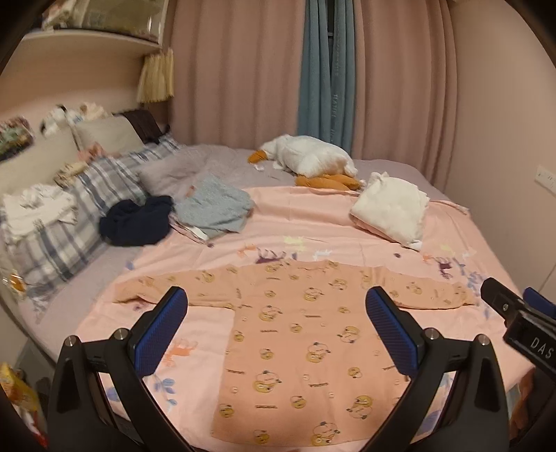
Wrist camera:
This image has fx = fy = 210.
Between the spot at pixel <179, 280> and the bed at <344, 217>, which is at greater depth? -> the bed at <344, 217>
Between the spot at pixel <97, 222> and the orange shirt at <306, 334>, which is at greater depth? -> the spot at pixel <97, 222>
Between the spot at pixel <424, 112> and the dark garment at <136, 223>, which is at greater depth? -> the spot at pixel <424, 112>
